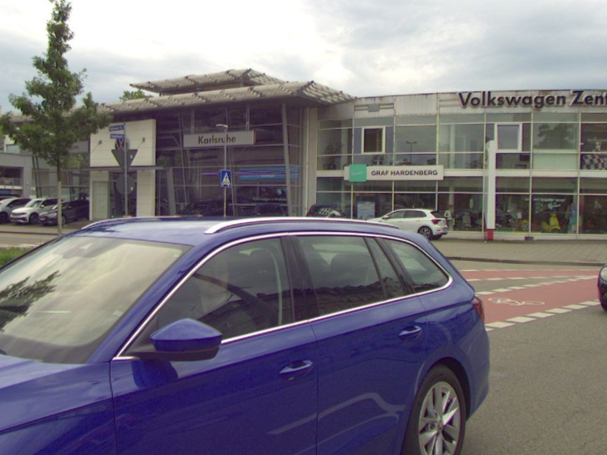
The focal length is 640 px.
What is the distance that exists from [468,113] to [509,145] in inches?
177

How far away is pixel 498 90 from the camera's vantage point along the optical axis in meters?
34.9

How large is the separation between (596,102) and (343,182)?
41.6 ft

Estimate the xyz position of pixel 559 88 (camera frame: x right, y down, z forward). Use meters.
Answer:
(12.26, -6.62, 34.85)

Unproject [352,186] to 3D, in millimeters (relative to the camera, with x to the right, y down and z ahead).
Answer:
(2532, -2173, 36467)

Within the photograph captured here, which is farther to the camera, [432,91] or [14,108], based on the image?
[432,91]

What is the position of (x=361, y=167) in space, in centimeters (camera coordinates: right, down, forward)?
(297, -314, 3618)

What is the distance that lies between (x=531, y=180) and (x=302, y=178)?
1166cm

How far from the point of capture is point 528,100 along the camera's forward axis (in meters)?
34.7

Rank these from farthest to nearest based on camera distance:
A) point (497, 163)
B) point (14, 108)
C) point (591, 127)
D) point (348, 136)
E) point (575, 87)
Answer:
1. point (591, 127)
2. point (348, 136)
3. point (575, 87)
4. point (497, 163)
5. point (14, 108)

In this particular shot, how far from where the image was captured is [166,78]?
4586cm

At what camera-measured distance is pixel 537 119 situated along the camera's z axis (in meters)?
34.9

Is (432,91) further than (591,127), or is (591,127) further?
(591,127)

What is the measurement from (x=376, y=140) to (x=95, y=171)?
58.6ft

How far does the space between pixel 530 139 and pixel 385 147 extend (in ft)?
25.2

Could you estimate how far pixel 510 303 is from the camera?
11.8m

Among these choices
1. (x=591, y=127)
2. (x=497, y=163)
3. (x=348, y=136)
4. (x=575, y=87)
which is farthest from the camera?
(x=591, y=127)

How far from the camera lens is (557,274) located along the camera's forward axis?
1723 centimetres

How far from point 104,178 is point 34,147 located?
25.3 meters

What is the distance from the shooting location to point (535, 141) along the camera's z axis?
3847 cm

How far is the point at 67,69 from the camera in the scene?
15793 mm

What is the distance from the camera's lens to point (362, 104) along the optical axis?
1432 inches
